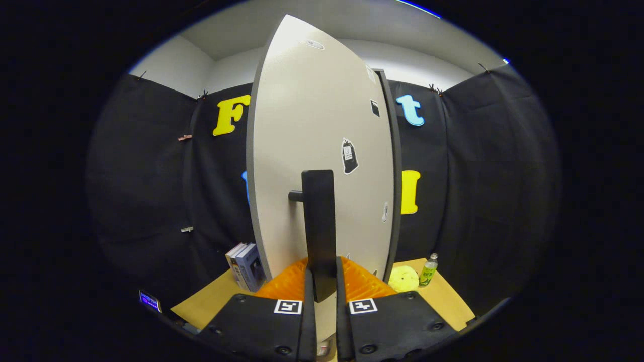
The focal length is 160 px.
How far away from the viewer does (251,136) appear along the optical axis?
11.1 centimetres

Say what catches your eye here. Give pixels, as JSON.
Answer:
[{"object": "dark bar handle", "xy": [319, 226]}]

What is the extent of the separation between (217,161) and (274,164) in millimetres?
930

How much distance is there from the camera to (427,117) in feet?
2.831

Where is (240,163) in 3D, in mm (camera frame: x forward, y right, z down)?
(827, -479, -154)

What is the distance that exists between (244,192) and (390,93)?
86.0 centimetres

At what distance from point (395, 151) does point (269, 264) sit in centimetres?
37.4

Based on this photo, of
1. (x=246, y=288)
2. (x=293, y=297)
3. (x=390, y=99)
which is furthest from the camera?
(x=246, y=288)

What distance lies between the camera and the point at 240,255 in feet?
1.720

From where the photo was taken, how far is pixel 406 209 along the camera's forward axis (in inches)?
36.19

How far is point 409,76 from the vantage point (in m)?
0.867

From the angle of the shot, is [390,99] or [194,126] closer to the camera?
[390,99]

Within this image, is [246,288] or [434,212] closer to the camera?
[246,288]

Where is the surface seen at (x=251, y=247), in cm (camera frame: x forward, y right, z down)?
(59.4, -30.7, 28.5)

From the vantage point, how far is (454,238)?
31.23 inches

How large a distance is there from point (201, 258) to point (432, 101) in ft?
6.843

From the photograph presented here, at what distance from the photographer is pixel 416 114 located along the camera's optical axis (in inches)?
33.79

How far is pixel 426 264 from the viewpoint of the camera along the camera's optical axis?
51.0 centimetres
